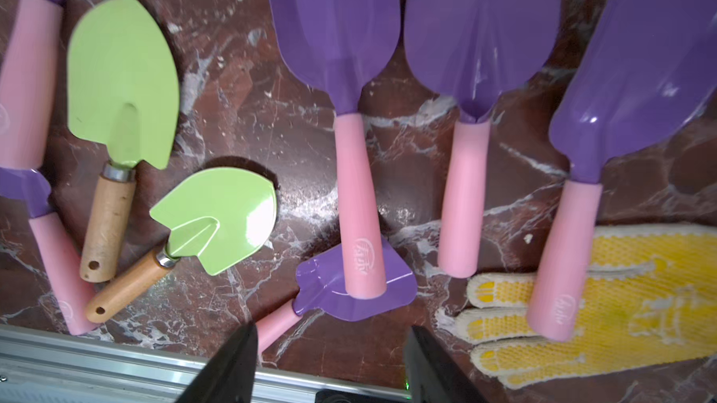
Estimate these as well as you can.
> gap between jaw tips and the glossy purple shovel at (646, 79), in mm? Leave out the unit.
198
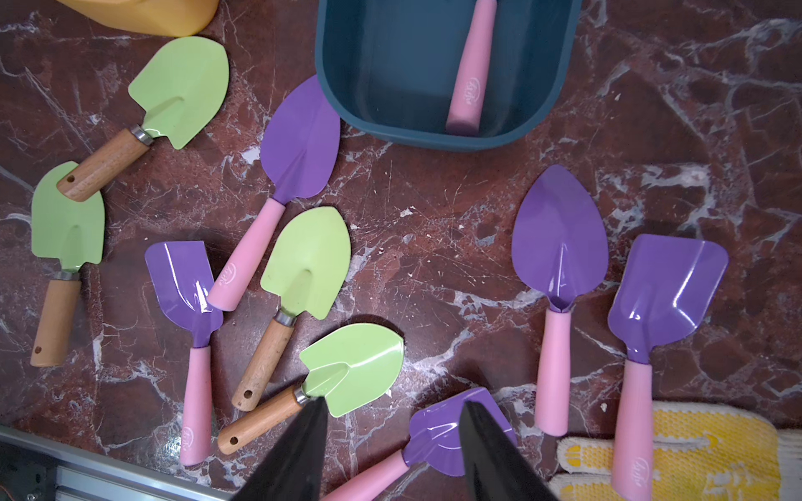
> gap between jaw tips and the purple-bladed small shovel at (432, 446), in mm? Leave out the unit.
216
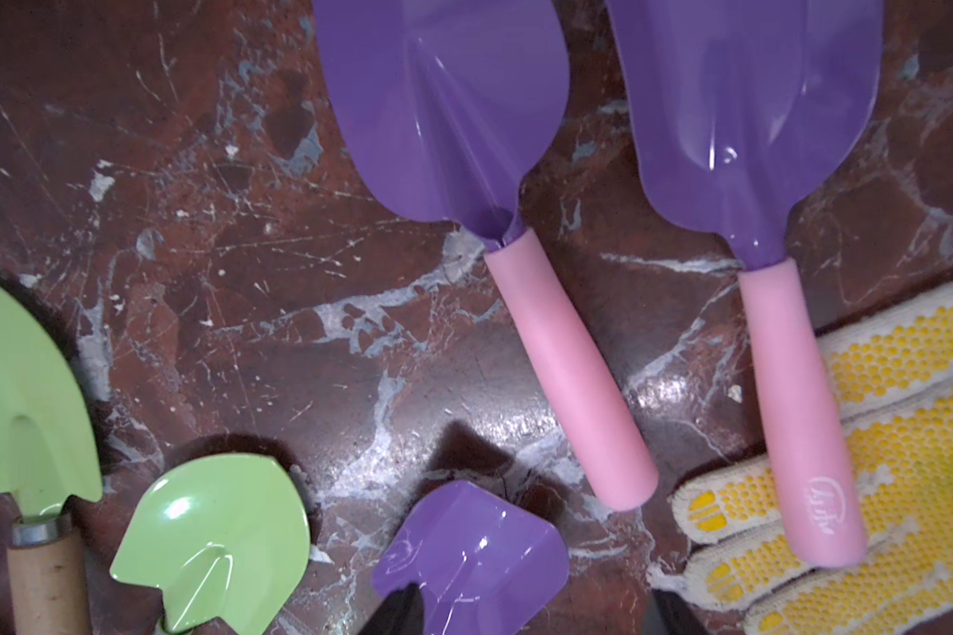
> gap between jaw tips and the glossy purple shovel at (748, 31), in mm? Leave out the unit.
148
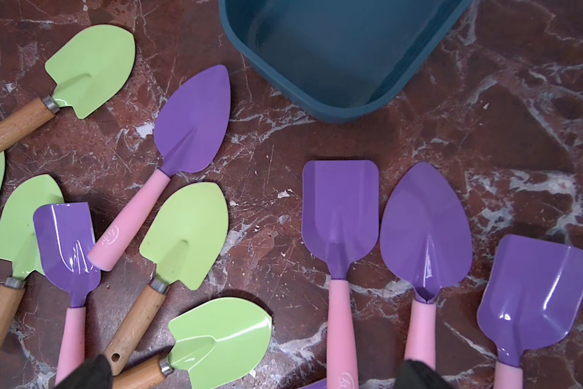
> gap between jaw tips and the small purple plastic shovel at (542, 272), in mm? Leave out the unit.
279
